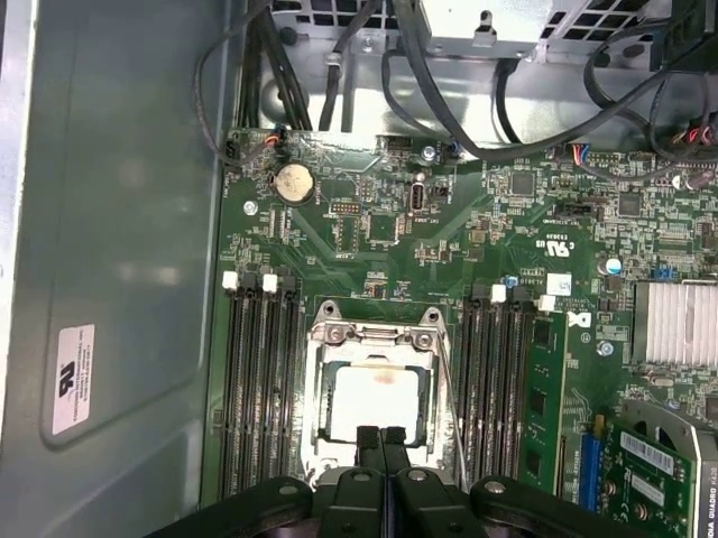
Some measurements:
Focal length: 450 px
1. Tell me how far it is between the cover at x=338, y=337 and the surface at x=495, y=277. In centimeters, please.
9 cm
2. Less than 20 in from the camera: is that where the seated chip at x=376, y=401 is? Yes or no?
yes
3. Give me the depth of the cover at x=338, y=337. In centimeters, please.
23 cm
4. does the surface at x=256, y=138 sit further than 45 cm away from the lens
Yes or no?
no
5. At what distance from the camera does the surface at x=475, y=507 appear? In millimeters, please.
106 mm
